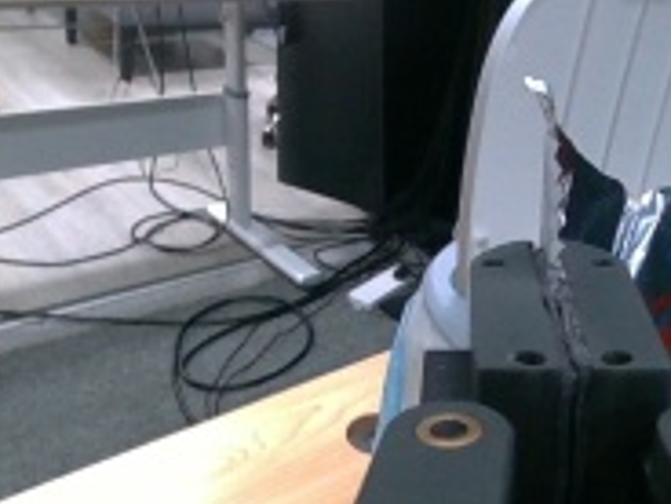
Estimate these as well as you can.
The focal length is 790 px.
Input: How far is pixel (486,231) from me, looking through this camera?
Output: about 270 mm
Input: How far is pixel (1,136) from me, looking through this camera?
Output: about 1850 mm
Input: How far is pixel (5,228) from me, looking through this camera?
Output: about 2231 mm
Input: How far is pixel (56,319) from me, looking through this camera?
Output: about 1852 mm
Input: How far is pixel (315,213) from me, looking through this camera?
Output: about 2395 mm
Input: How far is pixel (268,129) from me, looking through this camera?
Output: about 2902 mm
